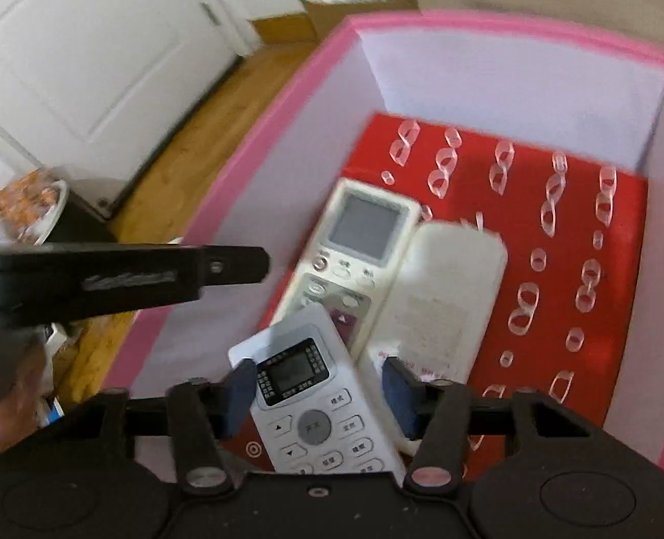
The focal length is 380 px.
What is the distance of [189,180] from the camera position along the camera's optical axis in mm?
1003

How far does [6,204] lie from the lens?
73.3 cm

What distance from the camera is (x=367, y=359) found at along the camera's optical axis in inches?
7.68

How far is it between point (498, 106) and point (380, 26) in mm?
96

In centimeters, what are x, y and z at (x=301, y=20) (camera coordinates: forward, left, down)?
(110.5, 9.3, -85.3)

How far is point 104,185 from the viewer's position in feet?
3.408

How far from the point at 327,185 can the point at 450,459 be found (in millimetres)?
208

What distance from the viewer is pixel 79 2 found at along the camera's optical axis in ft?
2.362

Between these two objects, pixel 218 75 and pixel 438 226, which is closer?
pixel 438 226

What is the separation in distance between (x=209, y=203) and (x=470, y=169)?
16.4 cm

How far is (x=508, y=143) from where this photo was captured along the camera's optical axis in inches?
8.98

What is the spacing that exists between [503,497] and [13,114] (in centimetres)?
120.9

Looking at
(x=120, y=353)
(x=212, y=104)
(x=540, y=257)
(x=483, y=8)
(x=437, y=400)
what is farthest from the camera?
(x=212, y=104)

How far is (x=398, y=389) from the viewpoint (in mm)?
111

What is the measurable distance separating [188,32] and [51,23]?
0.494 metres

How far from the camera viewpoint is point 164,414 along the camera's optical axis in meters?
0.081

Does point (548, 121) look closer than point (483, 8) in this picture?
Yes

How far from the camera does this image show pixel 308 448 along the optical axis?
16.8 cm

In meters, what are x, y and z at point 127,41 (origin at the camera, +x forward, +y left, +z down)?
(0.914, 0.627, -0.727)

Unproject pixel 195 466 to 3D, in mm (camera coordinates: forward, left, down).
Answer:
(58, 24, 35)

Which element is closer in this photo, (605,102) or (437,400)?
(437,400)

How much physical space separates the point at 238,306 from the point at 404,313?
0.299 feet

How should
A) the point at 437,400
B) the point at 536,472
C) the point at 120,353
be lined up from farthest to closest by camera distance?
the point at 120,353 → the point at 437,400 → the point at 536,472
